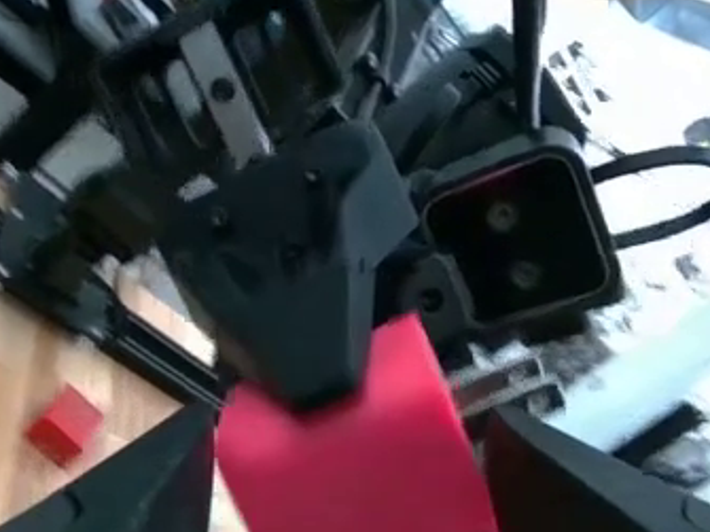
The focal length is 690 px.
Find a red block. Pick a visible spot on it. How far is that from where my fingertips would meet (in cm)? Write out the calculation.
Where the fingertips would meet: pixel (352, 435), depth: about 10.9 cm
Red block: pixel (355, 480), depth: about 10.3 cm
Forward = object depth - fingertip depth = 10.3 - 10.9 = -0.6 cm
Right of the fingertips: about 0.0 cm
Down from the fingertips: about 0.6 cm
Distance = sqrt(forward^2 + right^2 + down^2) = sqrt((-0.6)^2 + 0.0^2 + 0.6^2) = 0.8 cm
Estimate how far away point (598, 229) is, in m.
0.193
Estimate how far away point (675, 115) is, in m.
3.784
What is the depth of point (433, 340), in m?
0.195
